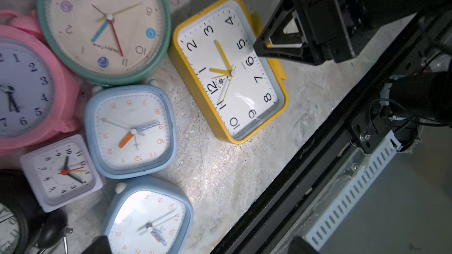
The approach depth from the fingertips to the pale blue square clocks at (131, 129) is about fourteen centimetres.
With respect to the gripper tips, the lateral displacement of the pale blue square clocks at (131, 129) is eight centimetres to the left.
